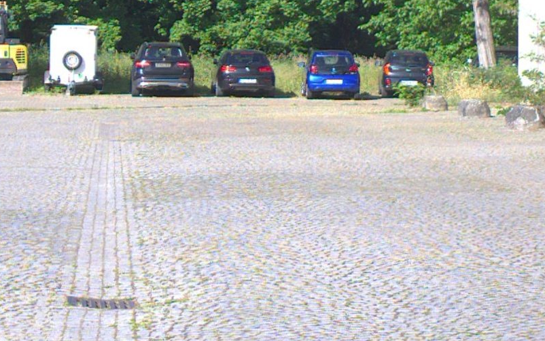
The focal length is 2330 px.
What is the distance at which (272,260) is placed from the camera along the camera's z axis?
680 inches

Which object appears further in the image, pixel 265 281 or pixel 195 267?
pixel 195 267

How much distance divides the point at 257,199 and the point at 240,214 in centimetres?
176

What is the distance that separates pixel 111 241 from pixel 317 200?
4459 millimetres

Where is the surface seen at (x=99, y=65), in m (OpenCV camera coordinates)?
(-5.26, -3.15, 70.62)

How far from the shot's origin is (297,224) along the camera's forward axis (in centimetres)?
2054

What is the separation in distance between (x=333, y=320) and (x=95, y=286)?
286cm

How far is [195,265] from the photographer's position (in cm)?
1721

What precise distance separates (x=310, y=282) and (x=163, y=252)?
2732 mm

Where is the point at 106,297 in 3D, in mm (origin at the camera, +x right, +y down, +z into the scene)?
(-1093, 828, 15353)

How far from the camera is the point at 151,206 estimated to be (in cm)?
2335

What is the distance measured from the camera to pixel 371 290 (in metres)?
15.0

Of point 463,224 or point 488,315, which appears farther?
point 463,224

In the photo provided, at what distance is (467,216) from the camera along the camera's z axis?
20.7 meters

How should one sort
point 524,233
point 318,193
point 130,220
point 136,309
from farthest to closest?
point 318,193, point 130,220, point 524,233, point 136,309

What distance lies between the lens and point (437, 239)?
732 inches

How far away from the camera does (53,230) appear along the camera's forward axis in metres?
20.1

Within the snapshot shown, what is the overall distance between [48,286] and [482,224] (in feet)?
17.3

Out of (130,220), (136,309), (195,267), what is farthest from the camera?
(130,220)

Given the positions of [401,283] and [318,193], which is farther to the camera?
[318,193]

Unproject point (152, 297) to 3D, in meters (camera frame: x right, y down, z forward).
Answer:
(-0.79, 0.83, 15.45)

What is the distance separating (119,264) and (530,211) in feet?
17.3

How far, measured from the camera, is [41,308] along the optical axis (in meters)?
14.5
